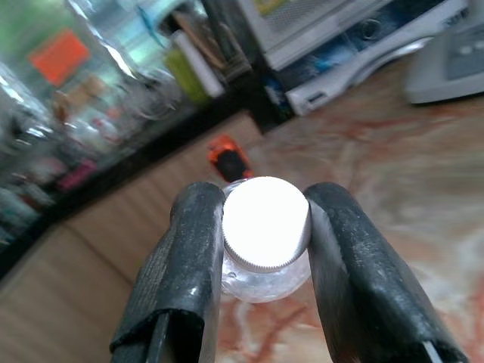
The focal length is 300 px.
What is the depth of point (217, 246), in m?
0.072
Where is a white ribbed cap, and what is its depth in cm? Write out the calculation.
Position in the image: (266, 224)
Endpoints: (266, 177), (266, 271)
Size in pixels = 271 - 177 = 94 px
True size ≈ 2.9 cm
Depth = focal length · true size / size in pixels = 300 · 2.9 / 94 = 9.3 cm
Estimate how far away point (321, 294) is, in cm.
8.5
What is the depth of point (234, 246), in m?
0.088
